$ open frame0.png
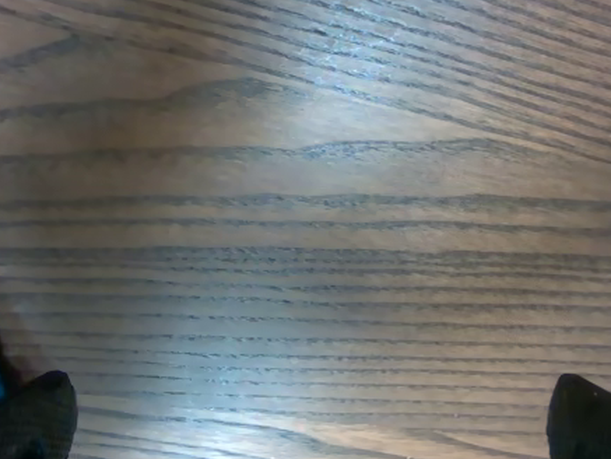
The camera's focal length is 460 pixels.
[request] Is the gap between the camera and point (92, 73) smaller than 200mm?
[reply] yep
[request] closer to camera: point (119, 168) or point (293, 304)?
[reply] point (119, 168)
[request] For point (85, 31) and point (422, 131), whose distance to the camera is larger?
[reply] point (422, 131)
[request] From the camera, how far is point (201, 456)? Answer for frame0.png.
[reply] 177mm
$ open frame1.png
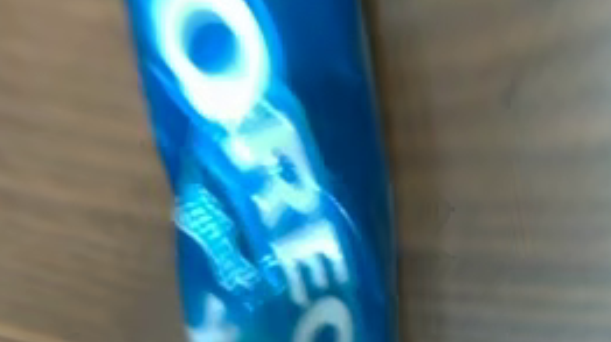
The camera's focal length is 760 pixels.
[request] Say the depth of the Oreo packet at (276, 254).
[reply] 152mm
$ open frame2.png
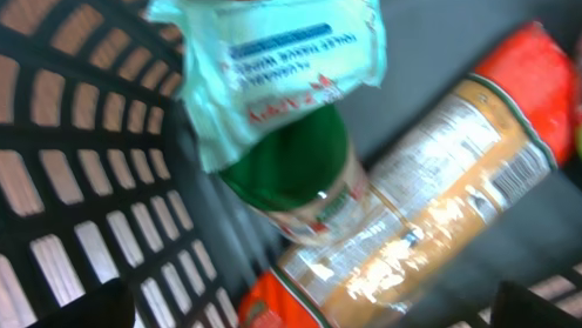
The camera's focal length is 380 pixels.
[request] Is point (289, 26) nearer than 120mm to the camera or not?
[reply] nope
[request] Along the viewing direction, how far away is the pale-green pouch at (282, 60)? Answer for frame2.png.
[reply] 170mm
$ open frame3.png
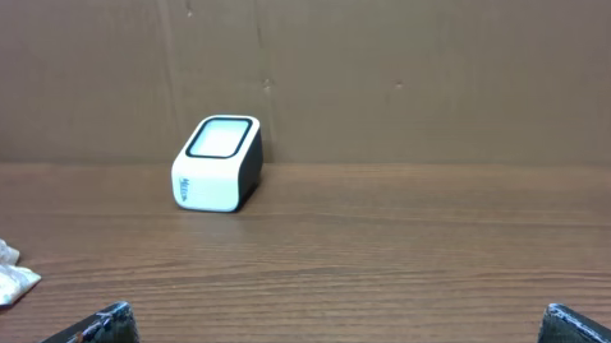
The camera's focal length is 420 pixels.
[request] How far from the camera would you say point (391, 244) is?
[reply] 437mm
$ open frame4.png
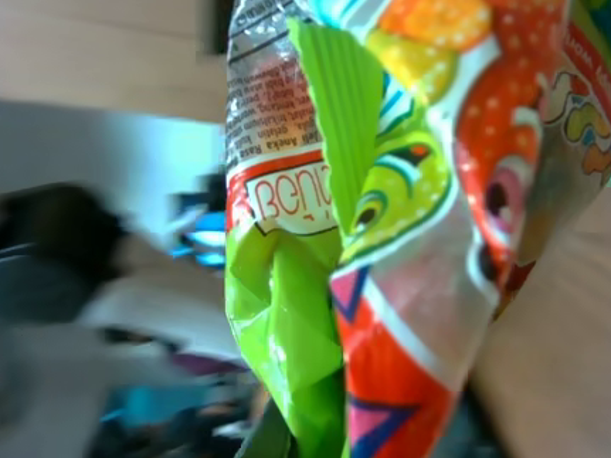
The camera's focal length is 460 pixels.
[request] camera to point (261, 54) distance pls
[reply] 98mm
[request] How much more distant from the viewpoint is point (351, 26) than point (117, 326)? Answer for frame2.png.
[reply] 90mm
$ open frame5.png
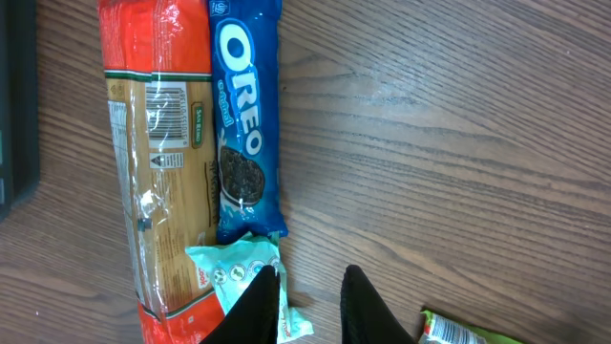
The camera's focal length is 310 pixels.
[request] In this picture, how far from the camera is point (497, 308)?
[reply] 299mm
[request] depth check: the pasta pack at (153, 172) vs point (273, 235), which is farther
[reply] point (273, 235)
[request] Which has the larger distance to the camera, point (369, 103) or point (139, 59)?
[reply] point (369, 103)
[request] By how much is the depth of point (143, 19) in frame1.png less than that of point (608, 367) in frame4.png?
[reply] 132mm
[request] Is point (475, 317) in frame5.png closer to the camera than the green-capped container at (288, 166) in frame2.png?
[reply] nope
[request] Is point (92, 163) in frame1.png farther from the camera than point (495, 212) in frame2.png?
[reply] nope
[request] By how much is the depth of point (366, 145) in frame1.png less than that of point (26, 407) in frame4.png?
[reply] 3580mm
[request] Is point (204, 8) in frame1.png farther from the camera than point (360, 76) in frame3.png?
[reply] nope
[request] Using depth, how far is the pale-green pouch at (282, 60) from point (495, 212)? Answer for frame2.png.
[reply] 174mm
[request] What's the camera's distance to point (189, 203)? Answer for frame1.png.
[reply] 155mm
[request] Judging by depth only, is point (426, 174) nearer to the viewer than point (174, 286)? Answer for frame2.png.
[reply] nope
